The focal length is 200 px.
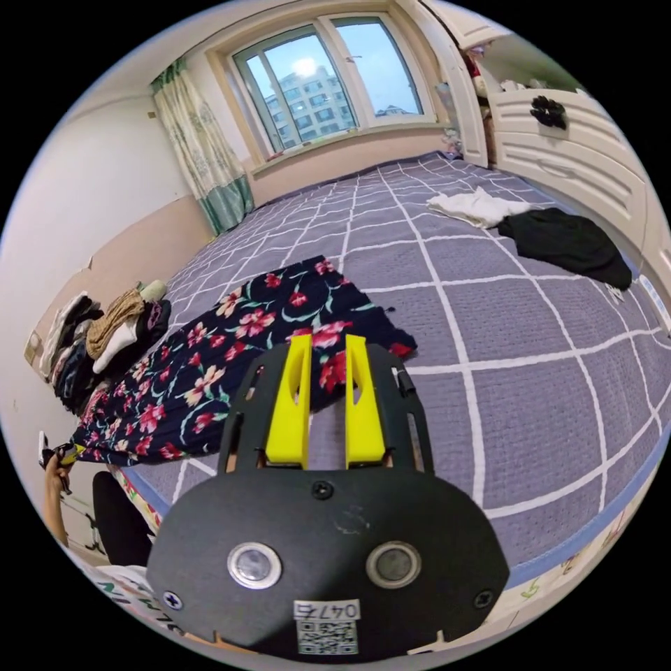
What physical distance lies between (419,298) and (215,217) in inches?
95.57

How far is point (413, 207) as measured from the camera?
0.66 meters

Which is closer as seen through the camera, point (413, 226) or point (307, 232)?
point (413, 226)

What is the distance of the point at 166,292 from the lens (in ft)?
3.66

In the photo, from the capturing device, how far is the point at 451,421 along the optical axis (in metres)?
0.21

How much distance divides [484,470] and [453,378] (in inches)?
5.09

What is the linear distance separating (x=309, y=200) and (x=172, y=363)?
1513 millimetres

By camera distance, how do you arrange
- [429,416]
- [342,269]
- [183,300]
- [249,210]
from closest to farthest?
[429,416] → [342,269] → [183,300] → [249,210]

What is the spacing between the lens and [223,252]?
112.7cm

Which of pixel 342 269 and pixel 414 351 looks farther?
pixel 342 269

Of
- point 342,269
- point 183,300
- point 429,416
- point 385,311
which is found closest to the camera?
point 429,416

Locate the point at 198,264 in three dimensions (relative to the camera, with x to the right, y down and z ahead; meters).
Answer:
(-1.094, -0.598, 1.238)

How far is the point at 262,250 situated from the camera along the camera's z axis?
2.713 feet

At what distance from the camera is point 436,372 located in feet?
0.84

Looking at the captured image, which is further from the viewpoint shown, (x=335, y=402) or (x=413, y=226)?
(x=413, y=226)

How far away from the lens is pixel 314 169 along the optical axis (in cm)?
159.5

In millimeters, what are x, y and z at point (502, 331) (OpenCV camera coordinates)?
(267, -15, 251)

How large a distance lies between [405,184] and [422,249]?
0.91 metres

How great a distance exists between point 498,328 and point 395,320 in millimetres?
181

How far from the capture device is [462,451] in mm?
182

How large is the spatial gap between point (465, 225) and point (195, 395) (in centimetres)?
84.8

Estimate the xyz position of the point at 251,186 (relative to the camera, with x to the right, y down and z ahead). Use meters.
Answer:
(-1.010, -1.789, 1.719)

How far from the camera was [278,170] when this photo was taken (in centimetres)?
160.2
